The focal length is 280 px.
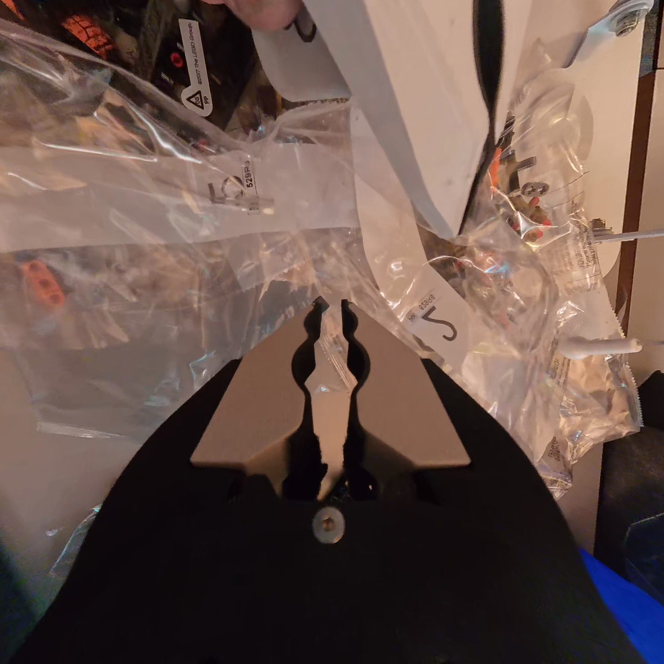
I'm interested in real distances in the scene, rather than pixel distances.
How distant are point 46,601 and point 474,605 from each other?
282 mm

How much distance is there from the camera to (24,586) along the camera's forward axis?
0.17 meters

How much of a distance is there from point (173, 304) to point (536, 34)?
296 millimetres

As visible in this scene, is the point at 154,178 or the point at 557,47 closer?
the point at 154,178

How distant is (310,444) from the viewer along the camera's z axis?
207 millimetres

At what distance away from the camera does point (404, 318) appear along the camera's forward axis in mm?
154

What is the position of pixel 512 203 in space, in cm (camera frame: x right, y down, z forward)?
(12.1, -8.6, 18.7)

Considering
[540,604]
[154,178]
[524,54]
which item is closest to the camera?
[540,604]

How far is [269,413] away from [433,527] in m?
0.04

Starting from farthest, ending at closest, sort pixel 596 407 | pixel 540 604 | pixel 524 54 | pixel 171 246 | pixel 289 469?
pixel 596 407 → pixel 524 54 → pixel 171 246 → pixel 289 469 → pixel 540 604

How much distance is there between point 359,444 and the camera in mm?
72

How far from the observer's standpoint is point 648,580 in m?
0.29

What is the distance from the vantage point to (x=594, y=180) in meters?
0.22

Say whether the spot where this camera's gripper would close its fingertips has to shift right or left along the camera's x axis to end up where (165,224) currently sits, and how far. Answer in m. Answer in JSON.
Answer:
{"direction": "left", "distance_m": 0.083}

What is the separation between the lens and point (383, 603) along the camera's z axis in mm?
41

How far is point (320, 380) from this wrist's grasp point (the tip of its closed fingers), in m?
0.07

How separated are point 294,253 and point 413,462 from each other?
5.25 inches

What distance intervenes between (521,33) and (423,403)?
0.09 m

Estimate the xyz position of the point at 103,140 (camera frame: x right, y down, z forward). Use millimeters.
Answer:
(-104, -87, 126)

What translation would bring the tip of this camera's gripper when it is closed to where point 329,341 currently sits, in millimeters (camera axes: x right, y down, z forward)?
(-2, 21, 41)

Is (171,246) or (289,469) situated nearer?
(289,469)

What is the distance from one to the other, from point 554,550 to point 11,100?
0.776ft

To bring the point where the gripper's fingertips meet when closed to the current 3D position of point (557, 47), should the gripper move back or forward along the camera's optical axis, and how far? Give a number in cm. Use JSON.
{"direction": "forward", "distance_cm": 4.1}

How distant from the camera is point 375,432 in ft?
0.23

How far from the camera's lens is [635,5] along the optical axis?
174mm

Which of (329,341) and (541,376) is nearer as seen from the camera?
(329,341)

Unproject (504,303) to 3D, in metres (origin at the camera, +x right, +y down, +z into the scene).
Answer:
(0.117, -0.019, 0.189)
